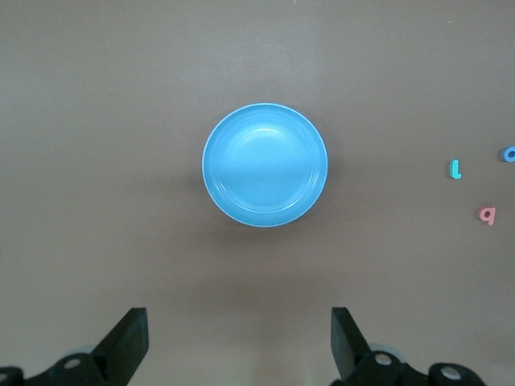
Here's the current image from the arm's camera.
Identify whether the end effector should move up or down in the wrist image to point at the blue plate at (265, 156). Answer: Head up to aim at the blue plate.
How much further along its pointing direction must the tool tip go to reach the level of the blue plate? Answer: 13.7 in or so.
Does the blue plate appear on the left or right relative to the tool tip? Answer: Should be right.
